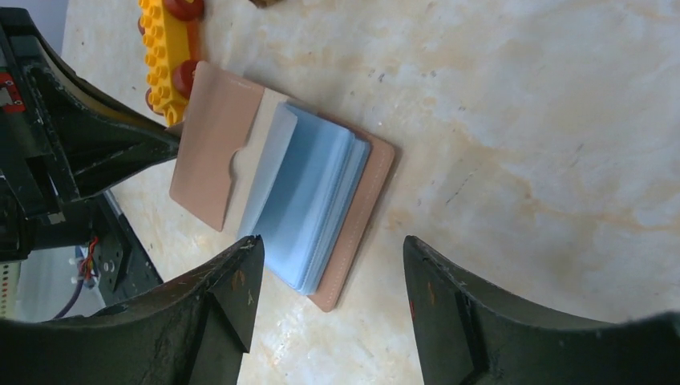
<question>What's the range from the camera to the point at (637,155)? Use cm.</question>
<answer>about 11.8 cm</answer>
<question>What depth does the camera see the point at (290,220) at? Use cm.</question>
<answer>about 20.0 cm</answer>
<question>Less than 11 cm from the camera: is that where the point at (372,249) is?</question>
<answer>no</answer>
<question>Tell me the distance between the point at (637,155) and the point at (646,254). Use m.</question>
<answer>about 0.034 m</answer>
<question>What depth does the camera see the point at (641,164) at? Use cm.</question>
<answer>about 11.7 cm</answer>
